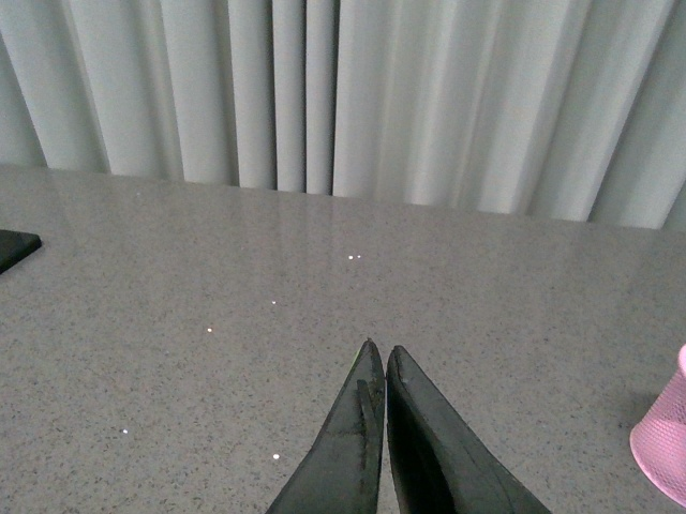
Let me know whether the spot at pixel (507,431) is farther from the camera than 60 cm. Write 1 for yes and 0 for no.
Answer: 0
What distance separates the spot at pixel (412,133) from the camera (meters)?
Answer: 0.68 m.
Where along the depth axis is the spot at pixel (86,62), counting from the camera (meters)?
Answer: Somewhere near 0.67 m.
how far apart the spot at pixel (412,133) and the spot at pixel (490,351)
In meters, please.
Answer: Around 0.39 m.
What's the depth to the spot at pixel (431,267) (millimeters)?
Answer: 562 mm.
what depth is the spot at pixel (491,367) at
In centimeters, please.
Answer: The depth is 41 cm.
